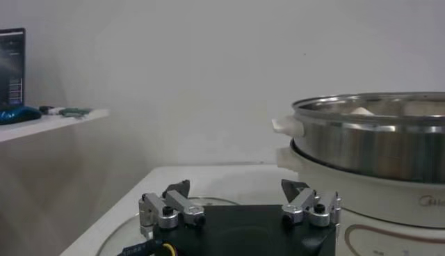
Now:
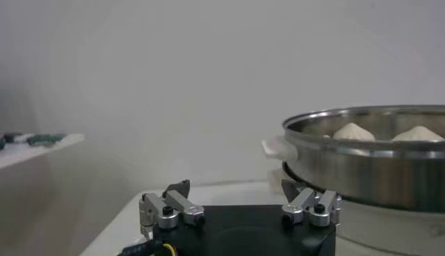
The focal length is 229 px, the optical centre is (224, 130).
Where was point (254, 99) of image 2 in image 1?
[270, 84]
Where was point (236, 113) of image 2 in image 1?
[252, 97]
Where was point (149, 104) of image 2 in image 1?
[169, 84]
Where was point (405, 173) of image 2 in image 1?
[405, 147]
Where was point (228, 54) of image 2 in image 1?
[246, 38]
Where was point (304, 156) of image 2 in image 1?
[310, 132]
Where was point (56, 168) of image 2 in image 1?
[82, 142]
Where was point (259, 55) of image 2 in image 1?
[277, 39]
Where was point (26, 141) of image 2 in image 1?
[58, 113]
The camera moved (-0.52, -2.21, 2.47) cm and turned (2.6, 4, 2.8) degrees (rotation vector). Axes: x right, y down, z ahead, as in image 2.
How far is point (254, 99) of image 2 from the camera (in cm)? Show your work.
Match in image 1: (270, 84)
Lens distortion: small
Without the rotation = (270, 84) rotated by (-2.6, -4, -2.8) degrees = (251, 93)
Disparity in y = 93 - 99 = -6 px, too small to triangulate
Depth ≈ 65.9 cm
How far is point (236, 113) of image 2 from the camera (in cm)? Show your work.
Match in image 1: (252, 97)
Lens distortion: small
Without the rotation = (252, 97) rotated by (-2.6, -4, -2.8) degrees = (234, 107)
Disparity in y = 107 - 113 = -6 px, too small to triangulate
Depth ≈ 66.9 cm
